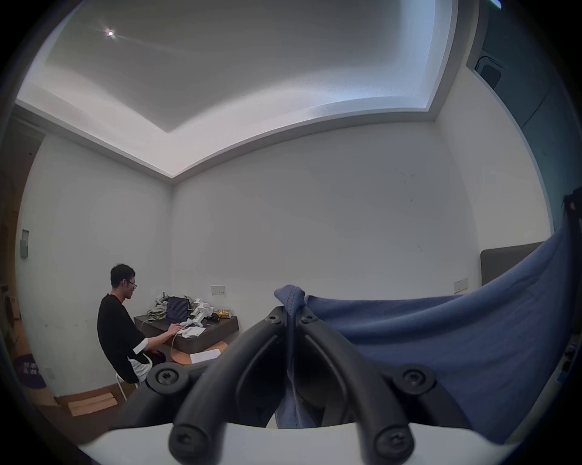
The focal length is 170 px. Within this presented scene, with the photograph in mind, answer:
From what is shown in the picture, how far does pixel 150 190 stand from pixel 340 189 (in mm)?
2128

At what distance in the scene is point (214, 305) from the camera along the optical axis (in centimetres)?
151.9

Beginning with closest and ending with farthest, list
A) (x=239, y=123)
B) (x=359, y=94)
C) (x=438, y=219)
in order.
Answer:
(x=438, y=219) < (x=359, y=94) < (x=239, y=123)

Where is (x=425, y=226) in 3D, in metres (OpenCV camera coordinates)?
(1.072, -0.054, 1.107)

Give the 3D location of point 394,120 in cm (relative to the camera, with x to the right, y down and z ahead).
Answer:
(101.0, -110.8, 124.2)

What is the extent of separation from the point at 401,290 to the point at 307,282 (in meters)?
0.75

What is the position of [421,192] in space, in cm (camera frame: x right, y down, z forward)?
(108.7, -33.9, 114.3)

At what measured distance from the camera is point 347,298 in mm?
1211

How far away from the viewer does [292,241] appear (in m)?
1.39

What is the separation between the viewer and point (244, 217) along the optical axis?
5.078 ft

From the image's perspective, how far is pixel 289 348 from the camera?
0.09m

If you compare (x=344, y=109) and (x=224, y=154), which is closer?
(x=344, y=109)

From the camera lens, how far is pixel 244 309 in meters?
1.43

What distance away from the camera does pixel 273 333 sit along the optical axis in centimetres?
7.8

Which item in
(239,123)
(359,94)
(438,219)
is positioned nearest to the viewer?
(438,219)

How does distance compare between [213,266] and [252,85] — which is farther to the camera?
[213,266]

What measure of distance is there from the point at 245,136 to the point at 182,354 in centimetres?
202.6

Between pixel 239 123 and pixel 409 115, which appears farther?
pixel 239 123

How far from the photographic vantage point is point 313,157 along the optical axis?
144.6 centimetres

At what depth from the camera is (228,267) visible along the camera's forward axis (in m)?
1.53

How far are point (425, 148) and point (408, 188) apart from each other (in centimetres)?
50.7

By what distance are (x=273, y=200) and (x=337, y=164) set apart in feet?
2.12

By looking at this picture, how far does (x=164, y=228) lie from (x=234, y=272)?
114.9 cm
